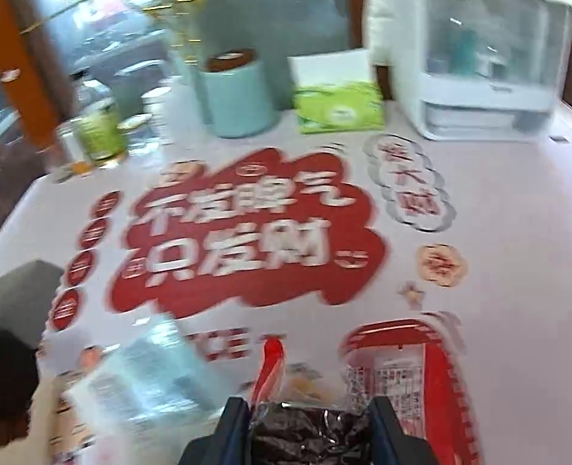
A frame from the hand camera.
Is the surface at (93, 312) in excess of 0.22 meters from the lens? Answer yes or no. Yes.
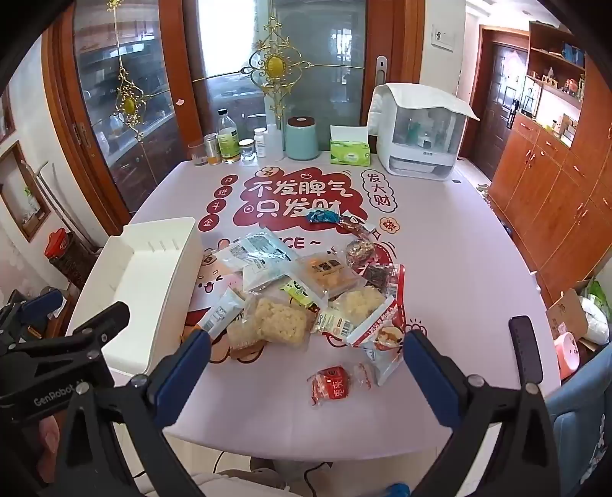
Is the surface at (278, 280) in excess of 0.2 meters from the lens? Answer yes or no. Yes.
